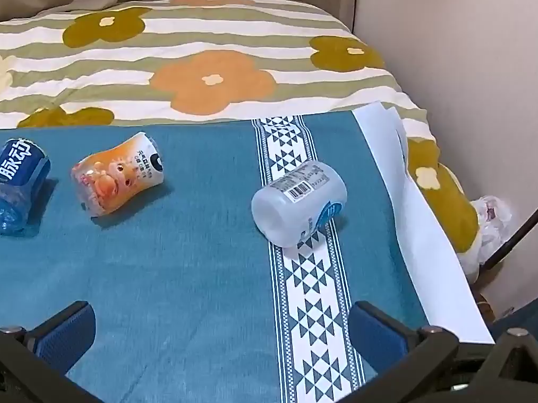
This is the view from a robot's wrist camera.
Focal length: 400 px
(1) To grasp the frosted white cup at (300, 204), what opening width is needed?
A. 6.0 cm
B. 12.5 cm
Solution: A.
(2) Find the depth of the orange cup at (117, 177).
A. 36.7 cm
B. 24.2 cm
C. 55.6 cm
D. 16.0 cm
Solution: A.
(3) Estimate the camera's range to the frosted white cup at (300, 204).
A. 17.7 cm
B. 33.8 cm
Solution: B.
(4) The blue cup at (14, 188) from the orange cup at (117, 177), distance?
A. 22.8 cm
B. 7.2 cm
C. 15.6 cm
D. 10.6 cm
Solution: D.
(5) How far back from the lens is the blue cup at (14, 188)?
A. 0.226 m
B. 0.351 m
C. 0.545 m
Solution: B.
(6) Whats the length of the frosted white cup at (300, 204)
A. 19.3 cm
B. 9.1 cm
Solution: B.
